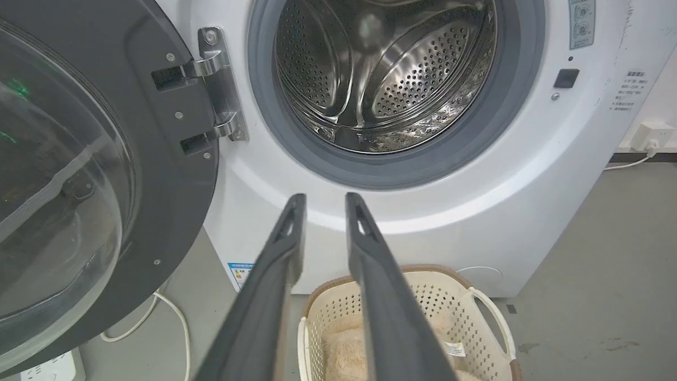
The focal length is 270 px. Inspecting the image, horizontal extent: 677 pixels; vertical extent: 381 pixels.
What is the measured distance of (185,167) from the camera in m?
0.324

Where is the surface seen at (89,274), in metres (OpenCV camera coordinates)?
(-0.261, 0.088, 0.274)

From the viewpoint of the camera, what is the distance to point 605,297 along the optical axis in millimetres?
615

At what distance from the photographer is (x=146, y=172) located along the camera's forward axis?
0.295 metres

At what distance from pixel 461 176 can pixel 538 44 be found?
7.39 inches

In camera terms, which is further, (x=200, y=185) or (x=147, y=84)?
(x=200, y=185)

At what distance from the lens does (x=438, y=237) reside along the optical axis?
477mm

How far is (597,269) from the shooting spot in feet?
2.214

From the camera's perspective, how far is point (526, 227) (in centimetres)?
45.4

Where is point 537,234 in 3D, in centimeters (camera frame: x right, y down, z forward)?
(34.3, 7.7, 46.5)

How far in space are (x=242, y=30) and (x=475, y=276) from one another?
56.9cm

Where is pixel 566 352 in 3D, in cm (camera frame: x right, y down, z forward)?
(47.1, 33.3, 53.0)

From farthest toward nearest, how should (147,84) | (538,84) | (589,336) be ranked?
(589,336) → (538,84) → (147,84)

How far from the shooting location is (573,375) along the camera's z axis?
496 mm

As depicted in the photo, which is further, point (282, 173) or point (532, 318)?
point (532, 318)

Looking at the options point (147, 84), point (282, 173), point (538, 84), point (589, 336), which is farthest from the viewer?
point (589, 336)

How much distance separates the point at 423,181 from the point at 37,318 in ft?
1.631

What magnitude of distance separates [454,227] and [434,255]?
0.247 ft

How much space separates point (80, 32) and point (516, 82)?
446 millimetres

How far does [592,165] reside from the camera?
0.379 m

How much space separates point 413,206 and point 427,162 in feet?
0.257

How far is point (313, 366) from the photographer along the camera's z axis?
0.415 m

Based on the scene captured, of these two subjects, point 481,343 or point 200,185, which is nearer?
point 200,185
